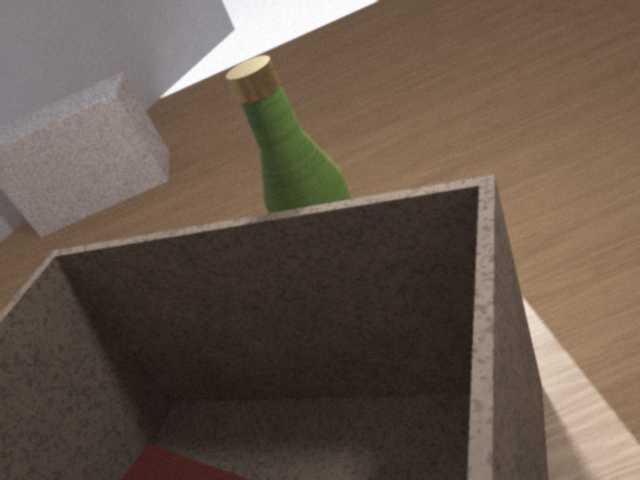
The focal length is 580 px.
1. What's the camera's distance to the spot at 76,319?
around 41 cm
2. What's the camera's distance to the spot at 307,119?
around 321 cm
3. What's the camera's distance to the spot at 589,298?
around 159 cm
